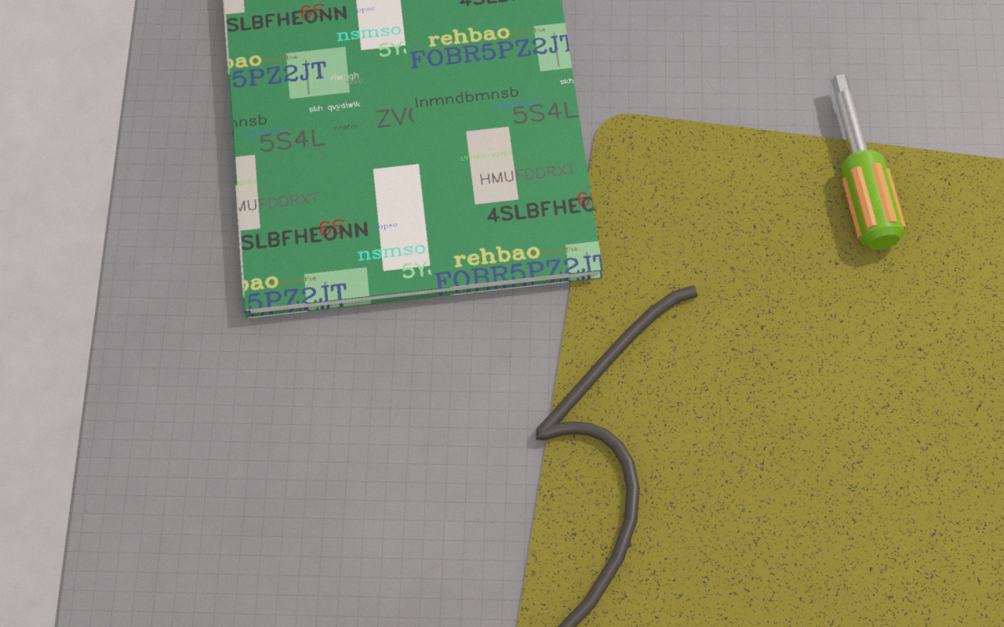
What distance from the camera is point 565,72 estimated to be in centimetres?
102.8

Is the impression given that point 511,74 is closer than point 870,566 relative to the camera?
No

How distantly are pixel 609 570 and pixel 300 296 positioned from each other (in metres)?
0.198

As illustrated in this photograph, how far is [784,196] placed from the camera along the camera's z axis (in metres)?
1.005

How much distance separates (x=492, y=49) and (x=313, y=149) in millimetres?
104

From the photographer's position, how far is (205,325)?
0.984 meters

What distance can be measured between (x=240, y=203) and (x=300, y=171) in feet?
0.109

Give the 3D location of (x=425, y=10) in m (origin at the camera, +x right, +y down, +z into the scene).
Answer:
(-0.039, -0.154, 1.046)

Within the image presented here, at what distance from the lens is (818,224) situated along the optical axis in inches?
39.29

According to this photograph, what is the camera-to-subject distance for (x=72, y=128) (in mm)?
2011

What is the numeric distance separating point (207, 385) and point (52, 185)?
106.7 centimetres

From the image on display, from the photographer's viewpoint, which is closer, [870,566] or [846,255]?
[870,566]

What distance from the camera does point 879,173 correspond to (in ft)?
3.229

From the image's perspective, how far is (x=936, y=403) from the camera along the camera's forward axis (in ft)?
3.137

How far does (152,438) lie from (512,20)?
0.278 m

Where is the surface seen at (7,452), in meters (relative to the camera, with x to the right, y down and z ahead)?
(-0.447, 0.126, 1.865)

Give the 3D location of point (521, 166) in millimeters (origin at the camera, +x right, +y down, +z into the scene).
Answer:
(9, -72, 1005)

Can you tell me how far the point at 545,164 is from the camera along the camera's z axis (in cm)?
100.5

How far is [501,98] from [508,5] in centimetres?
5.5

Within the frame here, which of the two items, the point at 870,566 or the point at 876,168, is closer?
the point at 870,566

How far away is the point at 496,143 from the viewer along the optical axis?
1011mm
